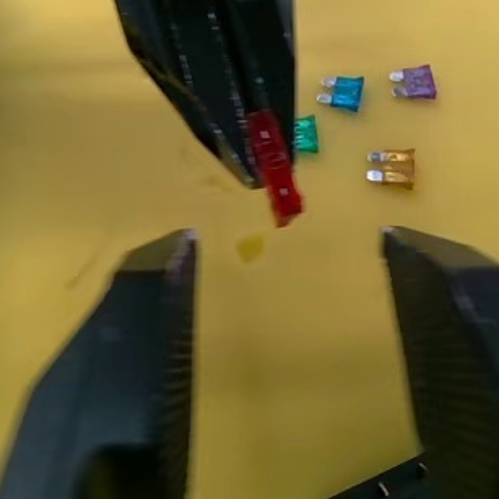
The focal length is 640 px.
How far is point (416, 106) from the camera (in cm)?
28.0
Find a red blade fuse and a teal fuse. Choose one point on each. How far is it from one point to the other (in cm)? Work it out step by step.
Red blade fuse: at (264, 132), depth ≈ 11.0 cm
Teal fuse: at (348, 88), depth ≈ 28.1 cm
Difference across the image ≈ 5.7 cm
Depth difference = 28.1 - 11.0 = 17.1 cm
Total distance = √(difference across the image² + depth difference²) = √(5.7² + 17.1²) = 18.0 cm
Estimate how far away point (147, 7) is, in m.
0.121
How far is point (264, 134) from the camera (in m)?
0.110
